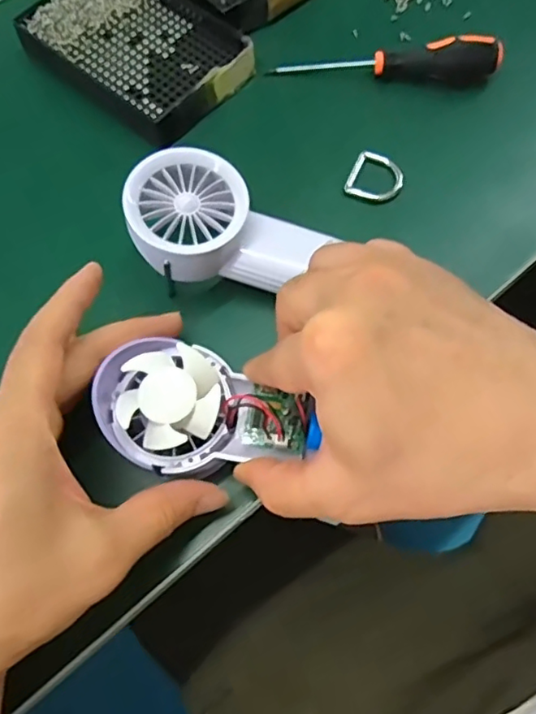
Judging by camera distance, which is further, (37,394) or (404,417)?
(37,394)

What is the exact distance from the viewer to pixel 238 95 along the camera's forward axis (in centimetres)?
38.3

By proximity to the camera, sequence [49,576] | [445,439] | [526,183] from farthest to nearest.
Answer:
1. [526,183]
2. [49,576]
3. [445,439]

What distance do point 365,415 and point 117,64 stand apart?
1.018 ft

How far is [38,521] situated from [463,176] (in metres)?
0.334

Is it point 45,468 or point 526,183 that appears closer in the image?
point 45,468

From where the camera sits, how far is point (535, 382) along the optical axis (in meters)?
0.186

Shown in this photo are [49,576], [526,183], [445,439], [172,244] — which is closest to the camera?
[445,439]

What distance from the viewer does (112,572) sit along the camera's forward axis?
0.225m

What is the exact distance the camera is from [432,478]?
0.619ft

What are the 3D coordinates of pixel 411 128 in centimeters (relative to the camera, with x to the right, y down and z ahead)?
(9.7, -15.4, 38.8)

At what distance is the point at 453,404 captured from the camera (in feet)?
0.604

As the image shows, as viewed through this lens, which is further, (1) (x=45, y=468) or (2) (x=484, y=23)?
(2) (x=484, y=23)

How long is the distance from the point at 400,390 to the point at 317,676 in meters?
0.287

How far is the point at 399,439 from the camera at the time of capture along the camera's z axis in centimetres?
18.7

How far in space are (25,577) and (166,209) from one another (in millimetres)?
180

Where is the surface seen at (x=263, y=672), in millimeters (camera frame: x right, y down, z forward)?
(-3, 211, 387)

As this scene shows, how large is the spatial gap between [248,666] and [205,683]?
0.113 ft

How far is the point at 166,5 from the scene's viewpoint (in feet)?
1.281

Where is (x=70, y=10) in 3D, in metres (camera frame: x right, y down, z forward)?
(-0.133, -0.232, 0.386)

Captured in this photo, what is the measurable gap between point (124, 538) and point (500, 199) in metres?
0.317

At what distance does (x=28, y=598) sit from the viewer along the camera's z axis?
209mm

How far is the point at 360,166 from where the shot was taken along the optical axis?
0.356 meters
